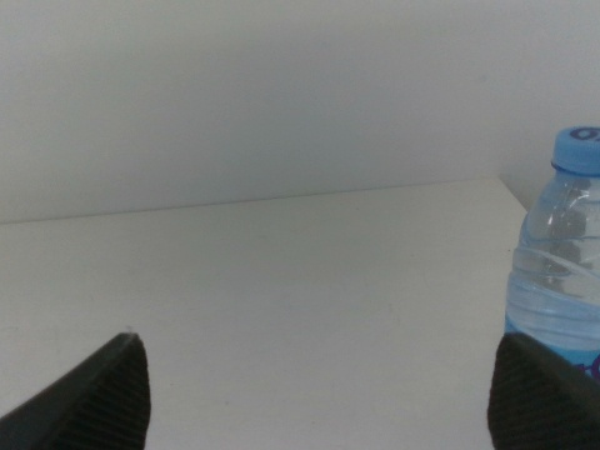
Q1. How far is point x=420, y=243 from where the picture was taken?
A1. 0.532 m.

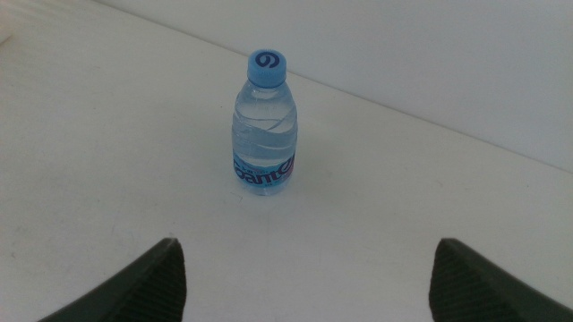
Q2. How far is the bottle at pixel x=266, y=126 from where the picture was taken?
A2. 0.362 m.

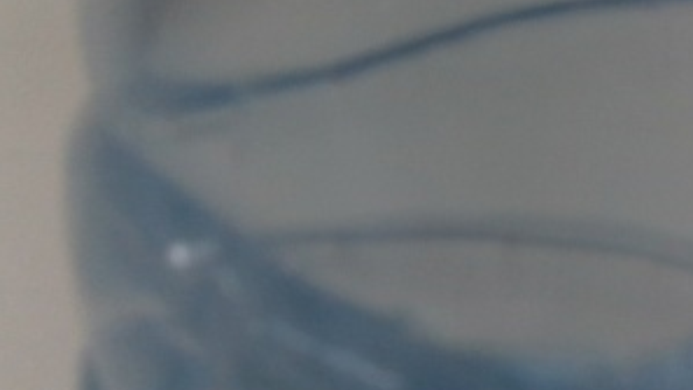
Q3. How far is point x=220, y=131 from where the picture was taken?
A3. 0.212 m.

